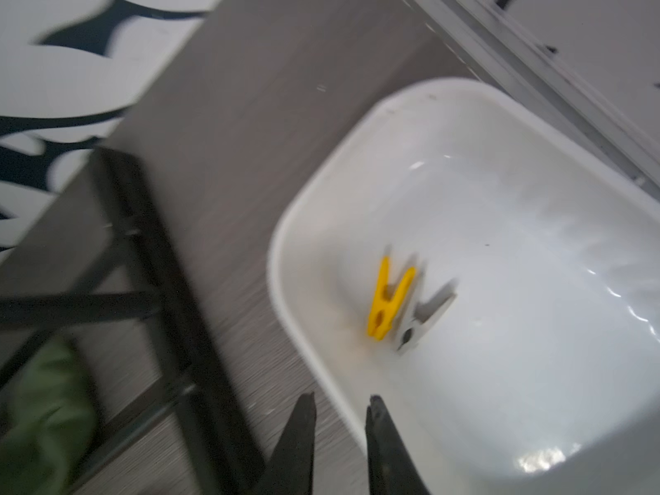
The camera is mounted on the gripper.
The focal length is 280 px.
1. If this photo were mirrored side-to-side, on which side of centre would the grey clothespin located at <430, 324> be: left or right?
Left
2. If someone wants to set a spoon beside the grey clothespin located at <430, 324> on the side opposite the gripper, which side, right or left, in the camera's view should they use?
Right
